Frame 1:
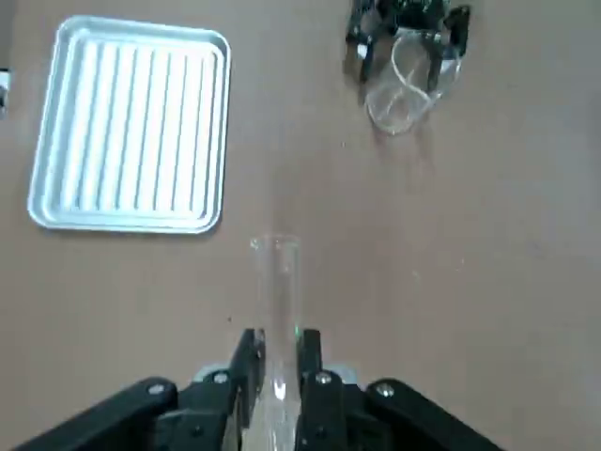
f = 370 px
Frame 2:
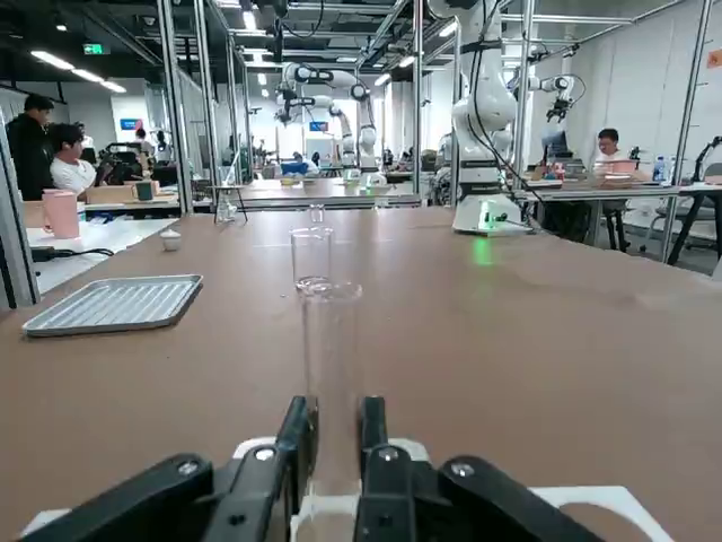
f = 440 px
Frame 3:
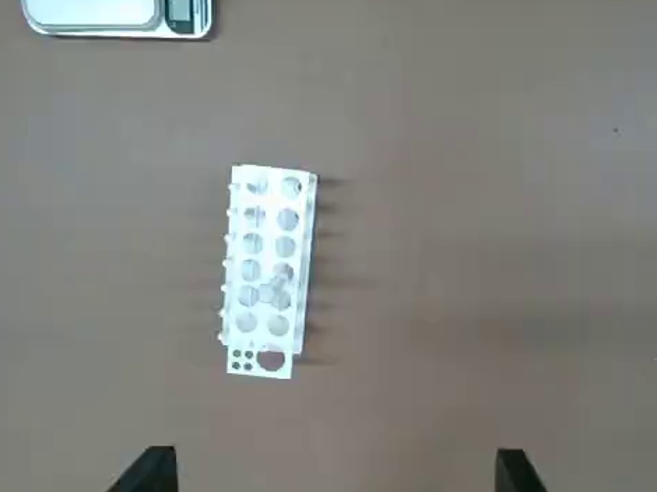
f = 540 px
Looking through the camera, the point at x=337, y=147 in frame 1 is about 18.2 inches away.
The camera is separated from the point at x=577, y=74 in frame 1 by 21.5 inches.
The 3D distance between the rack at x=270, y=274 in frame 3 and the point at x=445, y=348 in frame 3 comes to 9.7 inches.
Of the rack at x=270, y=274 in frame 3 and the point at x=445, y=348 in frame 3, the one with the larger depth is the point at x=445, y=348 in frame 3.
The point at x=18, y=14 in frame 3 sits 26.0 inches from the camera.
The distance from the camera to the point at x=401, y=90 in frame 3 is 25.1 inches.
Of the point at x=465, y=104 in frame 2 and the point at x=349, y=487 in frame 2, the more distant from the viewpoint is the point at x=465, y=104 in frame 2.
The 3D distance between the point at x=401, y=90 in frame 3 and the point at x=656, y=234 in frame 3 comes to 13.9 inches.
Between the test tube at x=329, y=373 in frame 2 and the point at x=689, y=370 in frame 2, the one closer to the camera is the test tube at x=329, y=373 in frame 2.
